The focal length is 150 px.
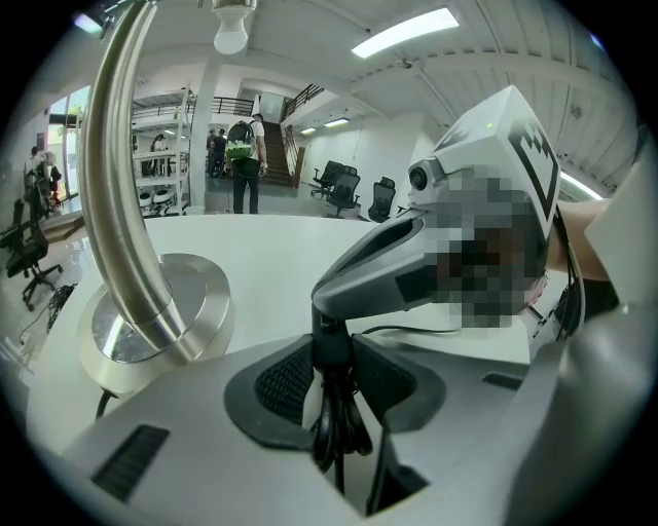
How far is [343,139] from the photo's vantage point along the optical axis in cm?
384.7

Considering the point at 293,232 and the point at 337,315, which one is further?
the point at 293,232

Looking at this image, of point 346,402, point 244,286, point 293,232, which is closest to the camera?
point 346,402

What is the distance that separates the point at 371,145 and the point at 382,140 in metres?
0.331

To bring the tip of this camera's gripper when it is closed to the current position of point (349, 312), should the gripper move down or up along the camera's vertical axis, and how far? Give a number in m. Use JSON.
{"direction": "up", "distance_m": 0.022}

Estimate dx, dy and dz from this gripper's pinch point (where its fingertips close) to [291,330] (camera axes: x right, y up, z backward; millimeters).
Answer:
(-46, -16, -33)

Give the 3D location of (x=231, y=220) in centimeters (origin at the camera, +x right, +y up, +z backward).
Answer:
(-22.2, 9.1, -31.1)

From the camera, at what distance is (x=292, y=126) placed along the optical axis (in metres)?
4.412

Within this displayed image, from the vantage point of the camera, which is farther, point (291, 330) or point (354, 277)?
point (291, 330)

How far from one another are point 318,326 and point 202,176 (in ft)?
10.360

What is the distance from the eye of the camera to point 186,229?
0.785 ft

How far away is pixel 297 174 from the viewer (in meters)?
4.385

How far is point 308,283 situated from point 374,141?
13.937ft

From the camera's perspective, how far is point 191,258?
0.142 metres

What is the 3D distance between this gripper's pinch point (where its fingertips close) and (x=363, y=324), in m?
0.070

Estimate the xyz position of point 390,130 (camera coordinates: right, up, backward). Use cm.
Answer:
(133.8, 289.8, -273.8)

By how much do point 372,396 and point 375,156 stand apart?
13.564 ft

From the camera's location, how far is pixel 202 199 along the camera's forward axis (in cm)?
212.0

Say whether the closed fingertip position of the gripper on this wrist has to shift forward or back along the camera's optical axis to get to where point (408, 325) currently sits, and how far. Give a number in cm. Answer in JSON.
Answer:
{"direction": "forward", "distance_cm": 7.1}

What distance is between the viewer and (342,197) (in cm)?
282.8

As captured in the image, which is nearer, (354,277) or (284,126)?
(354,277)

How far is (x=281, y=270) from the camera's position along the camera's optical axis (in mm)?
218

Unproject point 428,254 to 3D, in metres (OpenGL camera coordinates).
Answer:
(0.048, 0.003, -0.069)

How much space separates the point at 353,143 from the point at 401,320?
4.805 metres

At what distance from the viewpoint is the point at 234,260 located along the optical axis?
0.685ft

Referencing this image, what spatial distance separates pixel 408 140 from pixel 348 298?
3.781 metres

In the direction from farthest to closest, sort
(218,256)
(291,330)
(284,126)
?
(284,126)
(218,256)
(291,330)
